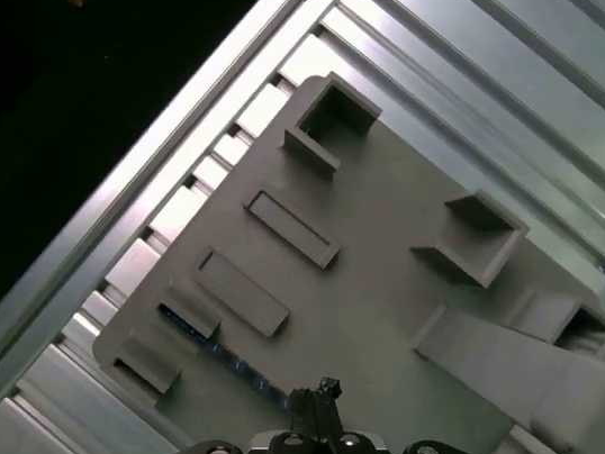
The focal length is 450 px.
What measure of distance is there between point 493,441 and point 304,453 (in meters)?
0.195

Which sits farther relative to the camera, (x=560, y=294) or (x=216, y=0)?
(x=216, y=0)

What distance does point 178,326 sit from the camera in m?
0.225

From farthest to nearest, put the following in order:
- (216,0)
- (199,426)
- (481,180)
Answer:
(216,0) → (481,180) → (199,426)

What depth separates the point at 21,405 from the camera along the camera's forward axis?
0.811 ft

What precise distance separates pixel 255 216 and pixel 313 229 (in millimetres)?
32

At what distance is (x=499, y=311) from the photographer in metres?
0.259

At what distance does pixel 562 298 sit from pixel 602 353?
0.030 m

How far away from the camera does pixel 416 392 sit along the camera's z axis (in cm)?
25.6

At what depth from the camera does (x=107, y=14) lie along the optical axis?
1023mm

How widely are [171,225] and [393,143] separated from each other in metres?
0.136

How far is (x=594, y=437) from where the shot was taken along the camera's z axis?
118mm

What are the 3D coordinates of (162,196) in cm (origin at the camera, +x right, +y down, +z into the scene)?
(-8.1, -1.8, 25.5)

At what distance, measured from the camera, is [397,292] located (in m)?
0.255

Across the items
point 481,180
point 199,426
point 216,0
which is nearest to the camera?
point 199,426

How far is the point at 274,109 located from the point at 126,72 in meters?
0.905

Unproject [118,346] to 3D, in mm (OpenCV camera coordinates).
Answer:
(-94, 61, 224)

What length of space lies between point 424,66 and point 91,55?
989mm

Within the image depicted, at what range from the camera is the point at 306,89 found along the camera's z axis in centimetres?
25.8

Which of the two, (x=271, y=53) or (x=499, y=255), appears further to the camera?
(x=271, y=53)

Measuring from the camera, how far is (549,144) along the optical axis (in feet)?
0.892

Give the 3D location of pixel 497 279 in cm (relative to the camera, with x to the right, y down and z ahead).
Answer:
(11.1, 3.0, 25.9)
